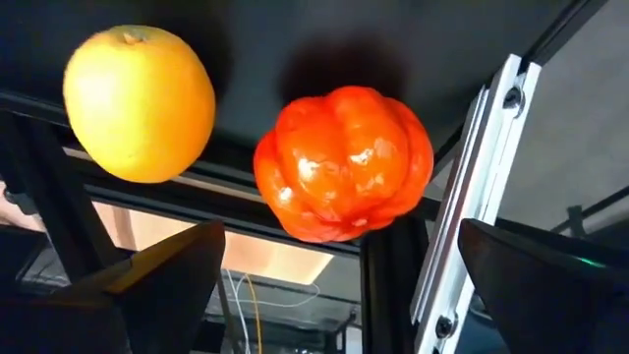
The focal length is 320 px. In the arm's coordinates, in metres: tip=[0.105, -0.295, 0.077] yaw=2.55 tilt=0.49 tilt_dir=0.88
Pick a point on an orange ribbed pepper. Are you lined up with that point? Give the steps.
Orange ribbed pepper: at (344, 162)
Where the gripper would land: (345, 179)
Offset right in the picture ~ -0.001 m
Offset up in the picture ~ 0.004 m
Picture right, in the arm's axes = (cos(yaw), sin(yaw)) = (cos(2.55), sin(2.55)) = (-0.830, 0.558)
Picture up, in the arm's axes = (-sin(yaw), cos(yaw)) = (-0.558, -0.830)
Move = offset right * picture right + offset up * picture up = -0.001 * (-0.830, 0.558) + 0.004 * (-0.558, -0.830) = (-0.001, -0.004) m
New position = tip + move = (0.105, -0.295) + (-0.001, -0.004) = (0.104, -0.299) m
Length of the move = sqrt((-0.001)**2 + (-0.004)**2) = 0.004 m
Lined up (within 0.02 m)? 0.004 < 0.02, so yes
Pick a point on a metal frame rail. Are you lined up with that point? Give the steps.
Metal frame rail: at (472, 198)
Where the gripper would land: (345, 179)
Offset right in the picture ~ 0.058 m
Offset up in the picture ~ -0.019 m
Picture right, in the arm's axes = (cos(yaw), sin(yaw)) = (cos(2.55), sin(2.55)) = (-0.830, 0.558)
Picture up, in the arm's axes = (-sin(yaw), cos(yaw)) = (-0.558, -0.830)
Move = offset right * picture right + offset up * picture up = 0.058 * (-0.830, 0.558) + (-0.019) * (-0.558, -0.830) = (-0.038, 0.048) m
New position = tip + move = (0.105, -0.295) + (-0.038, 0.048) = (0.067, -0.247) m
Length of the move = sqrt((-0.038)**2 + 0.048**2) = 0.061 m
Lined up (within 0.02 m)? 0.061 >= 0.02, so no
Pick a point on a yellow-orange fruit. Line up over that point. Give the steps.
Yellow-orange fruit: at (141, 102)
Where the gripper would land: (345, 179)
Offset right in the picture ~ -0.081 m
Offset up in the picture ~ 0.023 m
Picture right, in the arm's axes = (cos(yaw), sin(yaw)) = (cos(2.55), sin(2.55)) = (-0.830, 0.558)
Picture up, in the arm's axes = (-sin(yaw), cos(yaw)) = (-0.558, -0.830)
Move = offset right * picture right + offset up * picture up = -0.081 * (-0.830, 0.558) + 0.023 * (-0.558, -0.830) = (0.054, -0.064) m
New position = tip + move = (0.105, -0.295) + (0.054, -0.064) = (0.159, -0.359) m
Length of the move = sqrt(0.054**2 + (-0.064)**2) = 0.084 m
Lined up before moving (within 0.02 m)? 0.084 >= 0.02, so no
